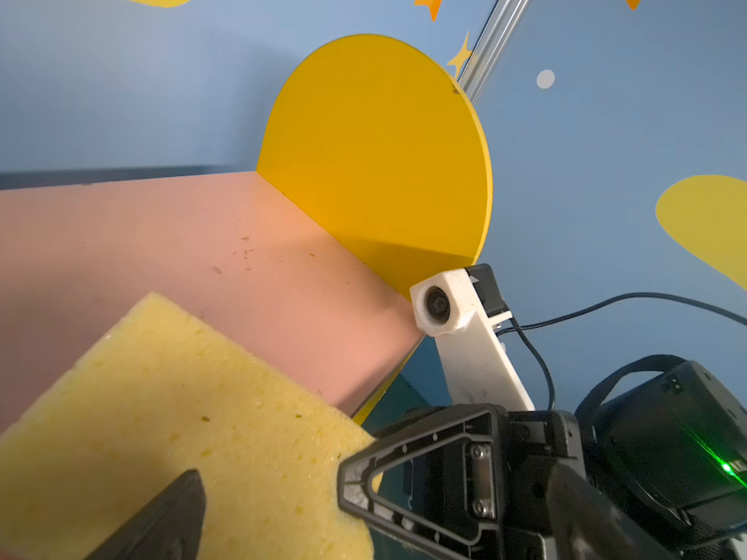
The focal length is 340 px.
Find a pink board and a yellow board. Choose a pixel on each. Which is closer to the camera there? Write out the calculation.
Pink board: at (17, 271), depth ≈ 15.1 cm
Yellow board: at (375, 156), depth ≈ 24.9 cm
Compare the depths: 15.1 < 24.9
Answer: pink board
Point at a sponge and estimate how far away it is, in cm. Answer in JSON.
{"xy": [167, 401], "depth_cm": 12.0}
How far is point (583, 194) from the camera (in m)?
0.558
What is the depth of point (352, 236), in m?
0.277
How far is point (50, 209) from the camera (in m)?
0.181
